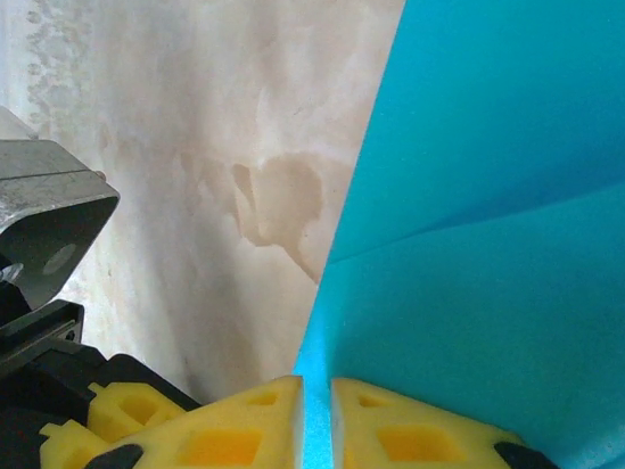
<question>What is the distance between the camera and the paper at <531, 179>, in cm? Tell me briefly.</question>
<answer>From the viewpoint of this photo, the paper at <531, 179> is 6.2 cm away.</answer>
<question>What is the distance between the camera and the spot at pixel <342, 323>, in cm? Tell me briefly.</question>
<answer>From the viewpoint of this photo, the spot at pixel <342, 323> is 8.9 cm away.</answer>
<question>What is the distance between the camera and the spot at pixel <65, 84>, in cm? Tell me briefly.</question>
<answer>From the viewpoint of this photo, the spot at pixel <65, 84> is 55.3 cm away.</answer>
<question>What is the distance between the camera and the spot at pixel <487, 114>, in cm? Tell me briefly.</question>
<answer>From the viewpoint of this photo, the spot at pixel <487, 114> is 6.6 cm away.</answer>
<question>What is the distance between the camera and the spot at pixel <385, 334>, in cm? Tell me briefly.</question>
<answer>From the viewpoint of this photo, the spot at pixel <385, 334> is 8.1 cm away.</answer>
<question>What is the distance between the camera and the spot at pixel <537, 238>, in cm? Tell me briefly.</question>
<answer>From the viewpoint of this photo, the spot at pixel <537, 238> is 6.1 cm away.</answer>
